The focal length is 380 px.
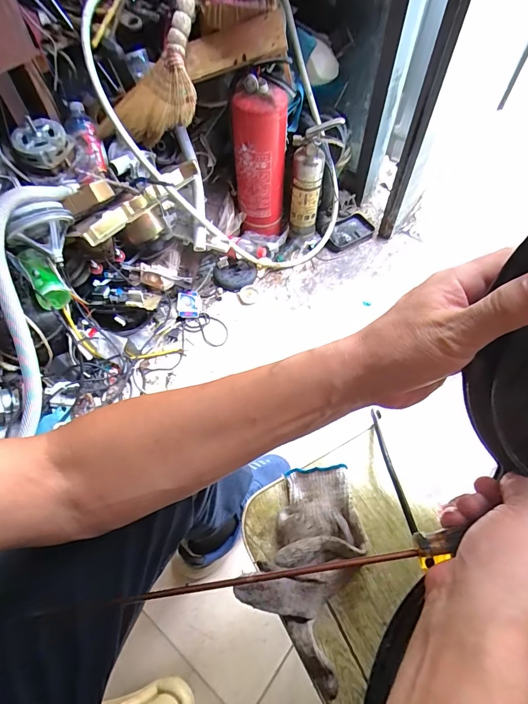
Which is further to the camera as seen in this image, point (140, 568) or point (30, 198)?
point (30, 198)

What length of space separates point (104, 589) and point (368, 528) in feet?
0.818

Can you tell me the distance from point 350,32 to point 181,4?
0.491m

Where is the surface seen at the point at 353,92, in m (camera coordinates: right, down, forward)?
(0.288, -0.833, 1.206)

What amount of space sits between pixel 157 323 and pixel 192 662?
30.07 inches

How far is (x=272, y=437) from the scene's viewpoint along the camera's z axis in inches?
10.74

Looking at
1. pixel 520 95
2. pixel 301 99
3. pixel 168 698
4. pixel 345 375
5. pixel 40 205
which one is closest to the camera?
pixel 345 375

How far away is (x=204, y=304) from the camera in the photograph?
1121 millimetres

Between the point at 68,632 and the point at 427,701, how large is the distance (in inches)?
11.69

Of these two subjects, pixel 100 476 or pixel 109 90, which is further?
pixel 109 90

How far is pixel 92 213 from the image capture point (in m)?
0.893

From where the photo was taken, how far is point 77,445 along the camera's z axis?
274 millimetres

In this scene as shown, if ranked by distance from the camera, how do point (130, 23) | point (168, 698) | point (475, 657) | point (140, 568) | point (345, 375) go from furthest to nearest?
point (130, 23) → point (168, 698) → point (140, 568) → point (345, 375) → point (475, 657)

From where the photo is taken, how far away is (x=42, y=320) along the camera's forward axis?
88.1 centimetres

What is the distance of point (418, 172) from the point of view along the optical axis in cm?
113.9

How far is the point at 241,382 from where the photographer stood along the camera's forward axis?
0.901 feet

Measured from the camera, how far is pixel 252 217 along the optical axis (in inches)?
46.67

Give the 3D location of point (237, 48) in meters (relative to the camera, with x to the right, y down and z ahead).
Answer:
(-0.069, -0.780, 0.965)

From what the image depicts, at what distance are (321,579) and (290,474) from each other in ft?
0.321

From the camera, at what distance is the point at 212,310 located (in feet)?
3.657

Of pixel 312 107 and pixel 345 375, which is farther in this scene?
pixel 312 107

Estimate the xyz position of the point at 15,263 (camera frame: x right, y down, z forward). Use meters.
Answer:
(-0.522, -0.187, 0.789)

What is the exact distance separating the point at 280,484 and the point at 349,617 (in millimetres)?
128
